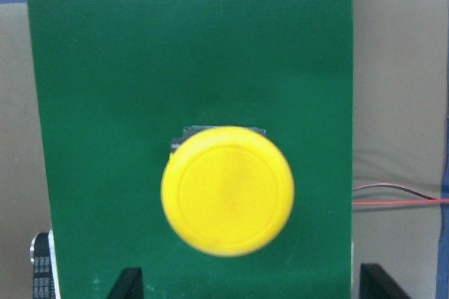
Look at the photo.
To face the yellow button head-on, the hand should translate one centimetre to the left and five centimetres up.
